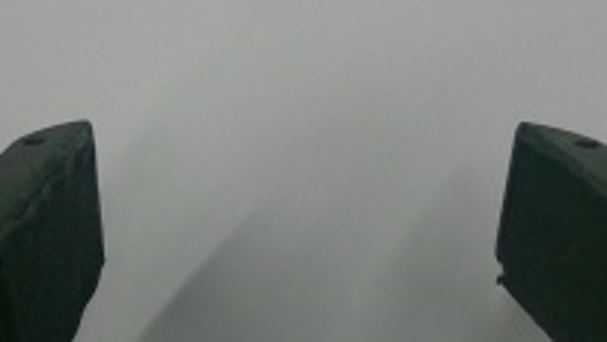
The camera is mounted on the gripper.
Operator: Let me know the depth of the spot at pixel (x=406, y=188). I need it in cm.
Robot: Roughly 12 cm from the viewpoint.
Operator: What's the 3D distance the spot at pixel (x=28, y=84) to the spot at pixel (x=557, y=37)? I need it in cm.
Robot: Around 12 cm.
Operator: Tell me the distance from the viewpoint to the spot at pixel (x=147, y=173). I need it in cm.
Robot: The depth is 13 cm.
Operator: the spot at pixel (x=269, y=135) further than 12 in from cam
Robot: No.
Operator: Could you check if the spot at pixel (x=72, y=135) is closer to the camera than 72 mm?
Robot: No.
